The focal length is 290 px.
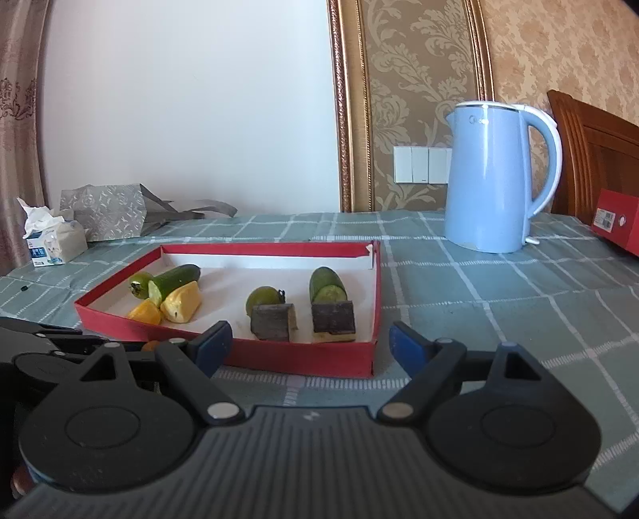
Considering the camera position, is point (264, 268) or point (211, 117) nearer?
point (264, 268)

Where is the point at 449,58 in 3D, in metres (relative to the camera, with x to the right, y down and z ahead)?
(0.343, -0.480, 0.560)

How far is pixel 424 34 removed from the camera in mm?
547

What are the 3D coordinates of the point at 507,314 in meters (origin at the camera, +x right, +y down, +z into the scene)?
(0.198, 0.063, 0.248)

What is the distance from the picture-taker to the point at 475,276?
1.097 ft

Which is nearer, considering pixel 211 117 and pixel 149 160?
pixel 211 117

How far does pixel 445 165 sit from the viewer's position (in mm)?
654

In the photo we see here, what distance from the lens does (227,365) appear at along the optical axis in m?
0.220

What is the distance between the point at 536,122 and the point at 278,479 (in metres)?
0.496

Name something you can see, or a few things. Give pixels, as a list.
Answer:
- tissue pack [50,244]

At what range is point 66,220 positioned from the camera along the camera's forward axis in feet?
1.578

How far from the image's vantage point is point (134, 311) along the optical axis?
0.245 metres

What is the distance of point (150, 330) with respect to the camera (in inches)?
8.68

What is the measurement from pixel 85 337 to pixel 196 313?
0.424 ft

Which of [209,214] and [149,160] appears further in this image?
[149,160]

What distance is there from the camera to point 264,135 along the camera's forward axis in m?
0.769

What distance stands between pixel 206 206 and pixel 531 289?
0.670m

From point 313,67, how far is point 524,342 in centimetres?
77.3
